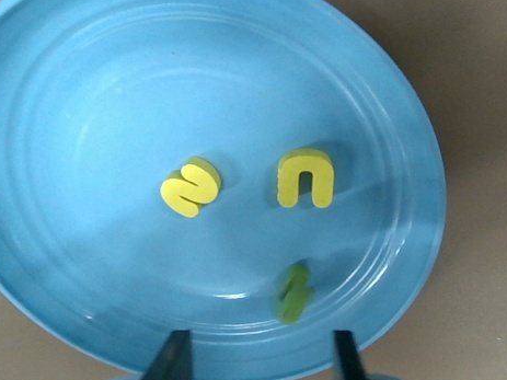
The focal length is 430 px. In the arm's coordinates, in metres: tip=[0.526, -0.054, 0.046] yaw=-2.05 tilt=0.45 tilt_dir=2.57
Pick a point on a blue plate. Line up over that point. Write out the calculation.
Blue plate: at (127, 65)
Where the gripper would land: (269, 274)
Offset right in the picture ~ -0.050 m
Offset up in the picture ~ 0.098 m
Picture right, in the arm's axes = (cos(yaw), sin(yaw)) = (cos(-2.05), sin(-2.05)) = (-0.461, -0.887)
Picture up, in the arm's axes = (-sin(yaw), cos(yaw)) = (0.887, -0.461)
Move = offset right * picture right + offset up * picture up = -0.050 * (-0.461, -0.887) + 0.098 * (0.887, -0.461) = (0.110, -0.001) m
Target = tip + move = (0.526, -0.054) + (0.110, -0.001) = (0.636, -0.055) m
Length of the move = sqrt(0.110**2 + (-0.001)**2) = 0.110 m
Already lined up (within 0.02 m)? 0.110 >= 0.02, so no
